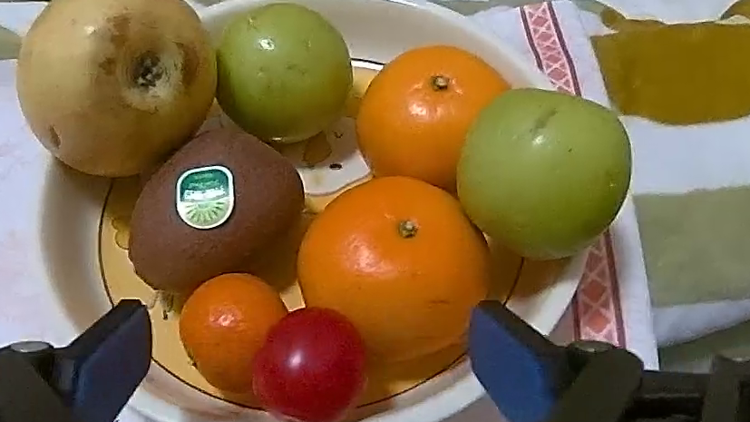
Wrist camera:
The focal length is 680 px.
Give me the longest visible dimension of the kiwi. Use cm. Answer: It comes to about 6.2 cm.
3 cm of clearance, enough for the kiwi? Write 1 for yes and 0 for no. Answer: 0
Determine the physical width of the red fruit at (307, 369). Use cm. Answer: Around 2.8 cm, I'd say.
